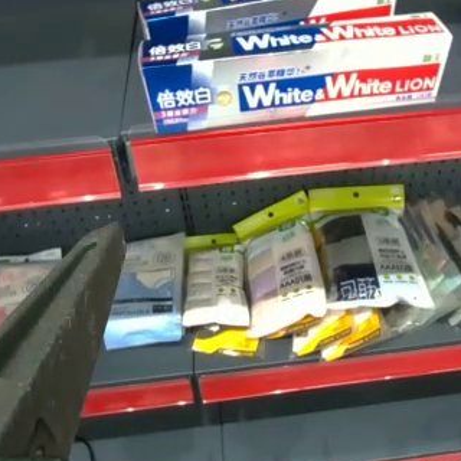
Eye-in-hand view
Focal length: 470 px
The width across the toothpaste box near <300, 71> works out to 6.4cm.
